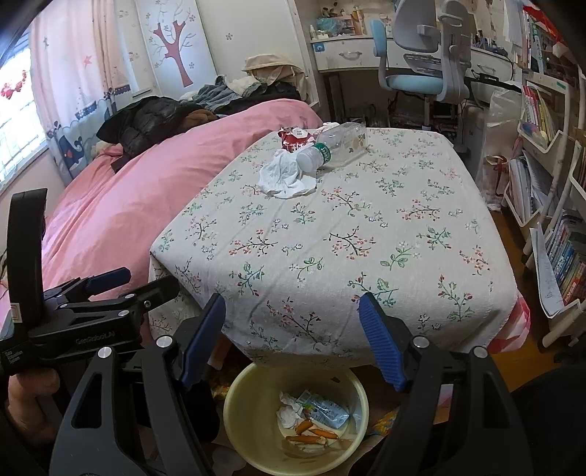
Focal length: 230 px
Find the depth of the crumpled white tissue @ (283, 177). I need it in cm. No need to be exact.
Roughly 37 centimetres.
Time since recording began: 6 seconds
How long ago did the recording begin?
6 seconds ago
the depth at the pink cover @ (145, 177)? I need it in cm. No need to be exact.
About 48 centimetres.
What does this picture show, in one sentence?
A gripper's black and blue jaws reach toward a bed with a floral sheet in a cluttered bedroom, with a round bin of litter below.
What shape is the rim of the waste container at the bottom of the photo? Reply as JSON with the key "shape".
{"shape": "round"}
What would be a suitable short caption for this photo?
A gripper at work in a lived-in bedroom.
